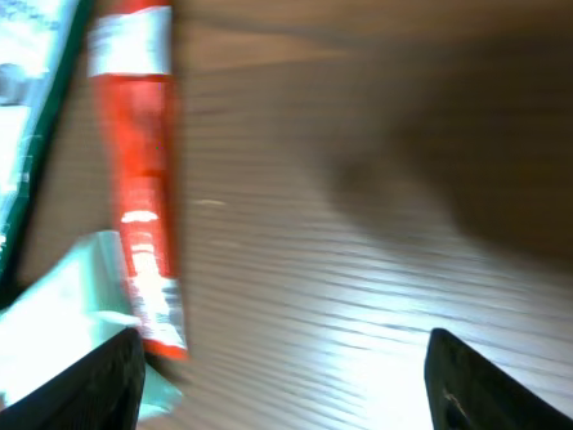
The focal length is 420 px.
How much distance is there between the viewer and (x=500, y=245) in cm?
12.1

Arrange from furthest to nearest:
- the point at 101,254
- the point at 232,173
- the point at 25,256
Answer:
1. the point at 25,256
2. the point at 101,254
3. the point at 232,173

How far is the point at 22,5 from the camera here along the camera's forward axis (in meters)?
0.18

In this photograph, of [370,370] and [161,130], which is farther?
[161,130]

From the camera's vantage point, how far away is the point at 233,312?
16.9 centimetres

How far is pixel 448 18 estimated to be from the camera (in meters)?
0.12

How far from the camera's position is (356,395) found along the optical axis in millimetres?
148

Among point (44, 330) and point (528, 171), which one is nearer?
point (528, 171)

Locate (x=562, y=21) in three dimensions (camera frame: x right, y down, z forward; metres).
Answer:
(0.072, -0.051, 0.109)

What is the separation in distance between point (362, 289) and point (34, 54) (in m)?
0.18

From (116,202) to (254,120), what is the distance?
83mm

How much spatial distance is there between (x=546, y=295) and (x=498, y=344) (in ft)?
0.07

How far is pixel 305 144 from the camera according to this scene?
14.7 cm

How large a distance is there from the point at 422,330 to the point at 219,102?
0.11m

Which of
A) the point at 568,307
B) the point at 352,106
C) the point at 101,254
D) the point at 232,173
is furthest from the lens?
the point at 101,254

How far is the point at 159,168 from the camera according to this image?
17.1cm

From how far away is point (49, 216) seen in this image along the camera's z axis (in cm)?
22.0

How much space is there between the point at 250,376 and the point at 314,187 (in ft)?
0.27

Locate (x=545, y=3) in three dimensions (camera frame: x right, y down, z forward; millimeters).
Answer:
(68, -56, 110)

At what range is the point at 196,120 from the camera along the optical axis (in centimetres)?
16.8

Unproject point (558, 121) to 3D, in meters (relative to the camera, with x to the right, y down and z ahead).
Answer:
(0.073, -0.025, 0.112)

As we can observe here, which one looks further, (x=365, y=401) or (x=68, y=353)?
(x=68, y=353)

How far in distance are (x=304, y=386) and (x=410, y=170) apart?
0.09 metres
